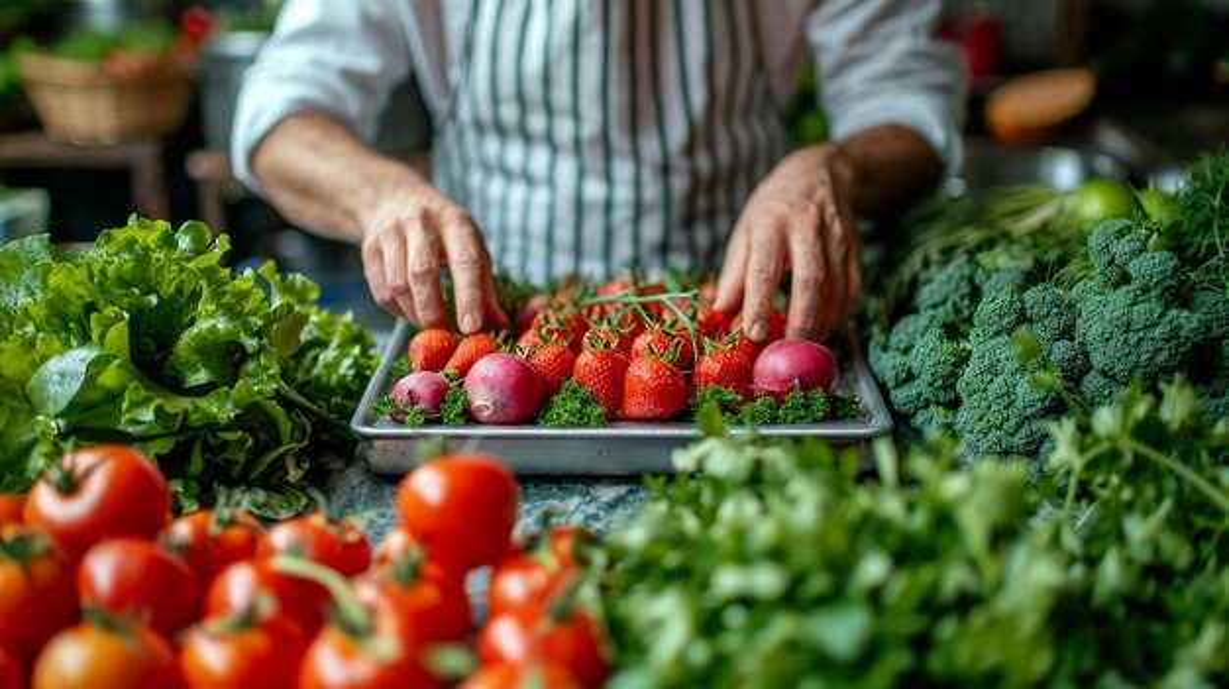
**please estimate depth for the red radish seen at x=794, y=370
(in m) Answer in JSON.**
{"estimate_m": 1.32}

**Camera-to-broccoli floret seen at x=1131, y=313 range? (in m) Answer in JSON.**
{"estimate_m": 1.24}

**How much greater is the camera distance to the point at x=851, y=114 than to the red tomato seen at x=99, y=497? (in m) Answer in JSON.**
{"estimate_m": 0.80}

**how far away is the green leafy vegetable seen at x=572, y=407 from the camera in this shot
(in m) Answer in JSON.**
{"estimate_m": 1.30}

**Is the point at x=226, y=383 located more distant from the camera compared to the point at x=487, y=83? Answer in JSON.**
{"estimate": false}

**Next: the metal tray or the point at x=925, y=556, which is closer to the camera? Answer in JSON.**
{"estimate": "point at x=925, y=556"}

